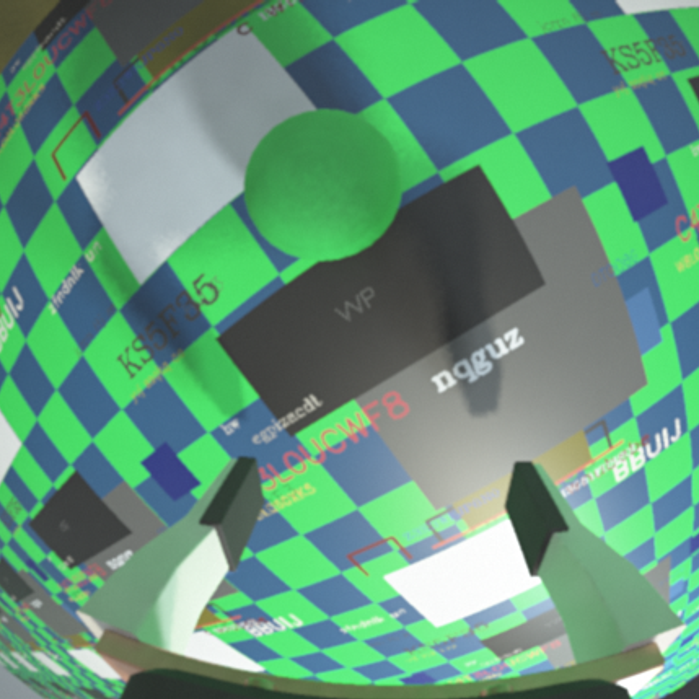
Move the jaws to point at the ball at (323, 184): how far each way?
Pointing the fingers straight at the ball at (323, 184) calls for a shift of 13 millimetres left and 82 millimetres up.

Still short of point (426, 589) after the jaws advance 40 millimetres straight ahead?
no

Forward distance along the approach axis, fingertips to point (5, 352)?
Projected onto the approach axis, the distance from the fingertips to point (5, 352) comes to 19 millimetres.

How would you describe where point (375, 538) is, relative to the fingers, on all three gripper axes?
Expressed in the hand's own frame, the displacement to point (375, 538) is 3 millimetres left, 46 millimetres down and 23 millimetres forward.

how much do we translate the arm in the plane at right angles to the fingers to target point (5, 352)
Depth aside, aligning with point (5, 352) needs a move of 188 millimetres left and 41 millimetres up.

